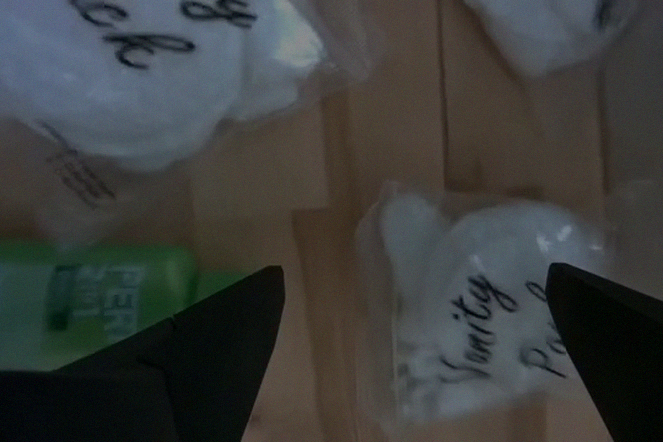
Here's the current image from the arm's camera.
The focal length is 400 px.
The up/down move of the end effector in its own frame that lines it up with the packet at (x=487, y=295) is 20 mm down.
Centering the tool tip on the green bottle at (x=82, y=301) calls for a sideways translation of 88 mm to the left.
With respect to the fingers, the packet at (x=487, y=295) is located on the right.
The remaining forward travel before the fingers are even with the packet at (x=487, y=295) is 30 mm.
